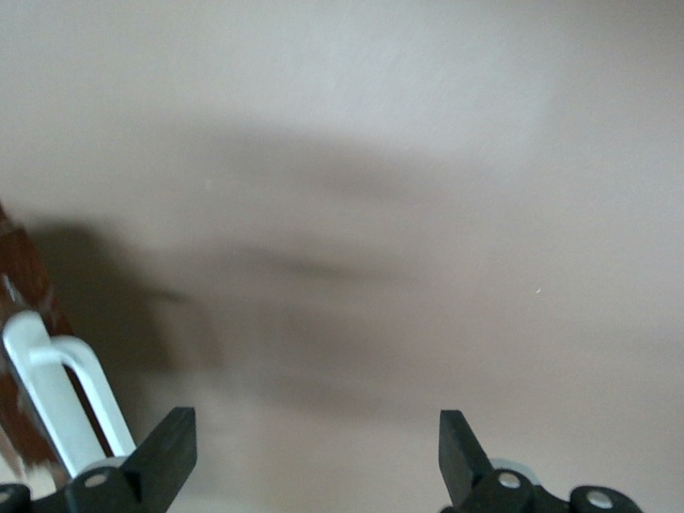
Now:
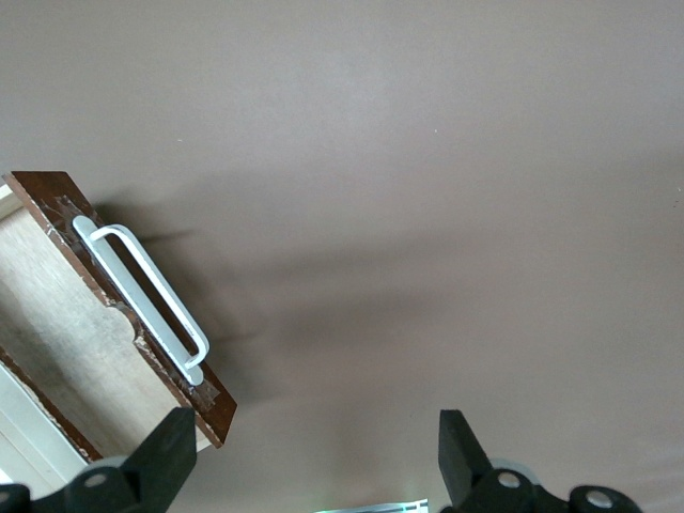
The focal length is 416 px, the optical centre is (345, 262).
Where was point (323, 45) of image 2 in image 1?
[441, 149]
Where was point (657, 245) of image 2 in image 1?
out of view
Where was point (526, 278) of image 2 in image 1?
[549, 473]
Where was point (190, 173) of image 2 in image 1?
[206, 238]
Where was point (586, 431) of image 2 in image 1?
out of view
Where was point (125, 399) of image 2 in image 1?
out of view
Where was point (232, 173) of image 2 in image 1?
[260, 257]
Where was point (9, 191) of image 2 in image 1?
out of view
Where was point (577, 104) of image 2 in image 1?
out of view
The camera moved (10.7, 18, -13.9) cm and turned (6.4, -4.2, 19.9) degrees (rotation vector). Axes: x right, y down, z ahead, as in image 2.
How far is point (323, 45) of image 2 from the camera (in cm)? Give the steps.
In image 1: (441, 149)
Lens distortion: small
Without the rotation = (441, 149) rotated by (-6.4, 4.2, -19.9) degrees = (434, 165)
Shift in y = 165 - 45 = 120 px
Pixels from centre = 165 - 262 = -97 px
Depth = (focal length * move down - pixels from centre * move ahead) / shift = (416 * 18 - (-97) * (-13.9)) / 120 = (7488 - 1348.3) / 120 = 6139.7 / 120 = 51.2 cm
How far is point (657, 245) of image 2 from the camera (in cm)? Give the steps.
In image 1: out of view, so can't triangulate
Depth by eye ~ 58.3 cm
